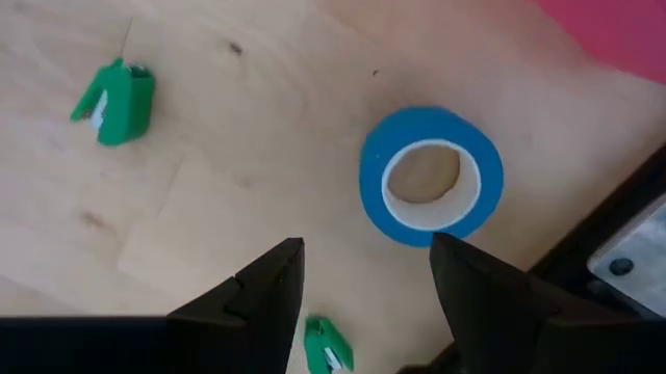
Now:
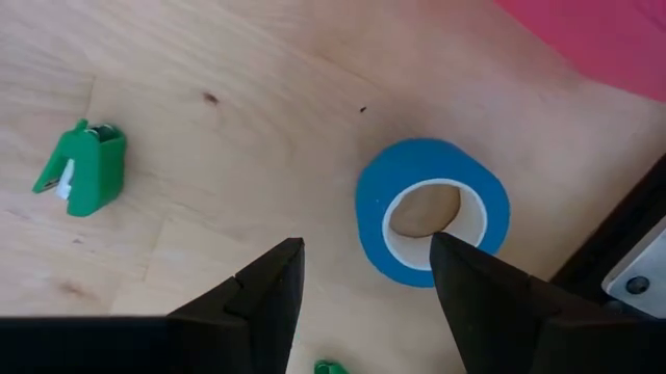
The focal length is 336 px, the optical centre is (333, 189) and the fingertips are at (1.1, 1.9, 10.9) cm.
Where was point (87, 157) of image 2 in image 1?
[120, 92]
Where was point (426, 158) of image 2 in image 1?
[429, 121]
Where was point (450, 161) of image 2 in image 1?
[452, 125]
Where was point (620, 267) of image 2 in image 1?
[606, 248]
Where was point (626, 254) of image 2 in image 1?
[614, 235]
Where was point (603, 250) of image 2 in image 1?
[591, 231]
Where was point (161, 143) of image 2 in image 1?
[186, 87]
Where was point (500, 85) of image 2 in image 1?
[507, 61]
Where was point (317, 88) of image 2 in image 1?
[335, 49]
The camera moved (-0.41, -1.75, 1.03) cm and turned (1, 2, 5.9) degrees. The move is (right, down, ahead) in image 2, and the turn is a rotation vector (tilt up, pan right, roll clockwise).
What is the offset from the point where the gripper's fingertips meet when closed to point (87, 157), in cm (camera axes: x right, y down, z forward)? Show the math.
Match in image 1: (120, 92)
Lens distortion: small
Without the rotation = (120, 92) rotated by (-1, -2, -5.9) degrees = (95, 119)
Shift in y = 119 - 157 = -38 px
Pixels from centre = 119 - 189 = -70 px
Depth = (focal length · move down - pixels from centre · move ahead) / shift = (336 · (-1.75) - (-70) · 1.03) / (-38) = (-588 - (-72.1)) / (-38) = -515.9 / (-38) = 13.6 cm
Right of the camera = (x - centre x) · depth / focal length = (87 - 333) · 13.6 / 336 = -10.0 cm
Down from the camera = (y - centre y) · depth / focal length = (157 - 189) · 13.6 / 336 = -1.3 cm
Offset = (right, down, depth) - fingertips = (-10.0, -1.3, 13.6) - (1.1, 1.9, 10.9) = (-11.1, -3.2, 2.7) cm
Between the fingers? no
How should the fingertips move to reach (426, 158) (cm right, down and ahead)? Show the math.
Match in image 1: (429, 121)
Lens distortion: small
Without the rotation = (429, 121) rotated by (-1, -2, -5.9) degrees = (409, 119)
Shift in y = 119 - 158 = -39 px
Pixels from centre = 119 - 189 = -70 px
Depth = (focal length · move down - pixels from centre · move ahead) / shift = (336 · (-1.75) - (-70) · 1.03) / (-39) = (-588 - (-72.1)) / (-39) = -515.9 / (-39) = 13.2 cm
Right of the camera = (x - centre x) · depth / focal length = (426 - 333) · 13.2 / 336 = 3.7 cm
Down from the camera = (y - centre y) · depth / focal length = (158 - 189) · 13.2 / 336 = -1.2 cm
Offset = (right, down, depth) - fingertips = (3.7, -1.2, 13.2) - (1.1, 1.9, 10.9) = (2.6, -3.1, 2.3) cm
Between the fingers? no
